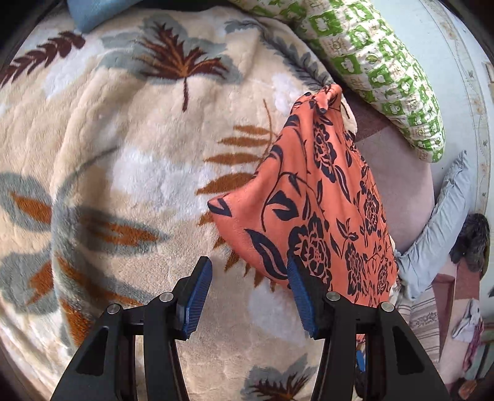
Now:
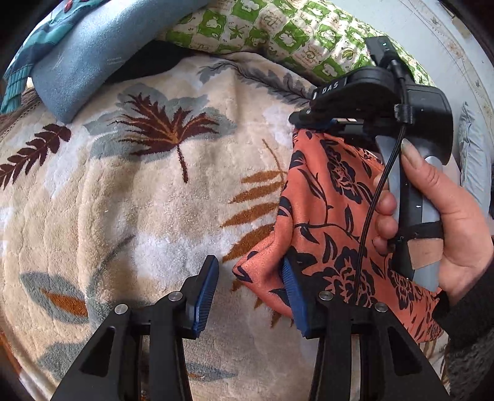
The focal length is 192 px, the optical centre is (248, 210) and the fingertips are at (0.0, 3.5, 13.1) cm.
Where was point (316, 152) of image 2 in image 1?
[310, 124]
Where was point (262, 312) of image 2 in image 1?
[218, 251]
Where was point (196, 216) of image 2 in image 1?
[184, 143]
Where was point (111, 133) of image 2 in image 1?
[127, 49]
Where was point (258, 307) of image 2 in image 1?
[215, 245]
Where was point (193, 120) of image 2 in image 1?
[207, 61]
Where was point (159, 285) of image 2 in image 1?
[130, 200]
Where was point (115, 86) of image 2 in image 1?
[143, 11]
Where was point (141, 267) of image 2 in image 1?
[117, 179]
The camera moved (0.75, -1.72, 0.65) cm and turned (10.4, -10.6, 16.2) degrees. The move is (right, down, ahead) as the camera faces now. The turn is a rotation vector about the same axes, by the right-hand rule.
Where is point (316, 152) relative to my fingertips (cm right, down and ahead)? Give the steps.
Same point in image 1: (310, 124)
Lens distortion: too large to triangulate
Depth ≈ 18.2 cm
Right of the camera ≈ 7.0 cm
Down from the camera ≈ -5.9 cm
From the fingertips = (right, down, depth) − fingertips = (7.0, -5.9, 18.2) − (0.0, 3.5, 13.1) = (7.0, -9.4, 5.1) cm
Between the fingers? no
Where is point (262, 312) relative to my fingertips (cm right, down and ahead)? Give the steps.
Same point in image 1: (218, 251)
Lens distortion: too large to triangulate
Depth ≈ 13.1 cm
Right of the camera ≈ 1.1 cm
Down from the camera ≈ 7.7 cm
From the fingertips = (right, down, depth) − fingertips = (1.1, 7.7, 13.1) − (0.0, 3.5, 13.1) = (1.1, 4.2, 0.0) cm
Between the fingers? no
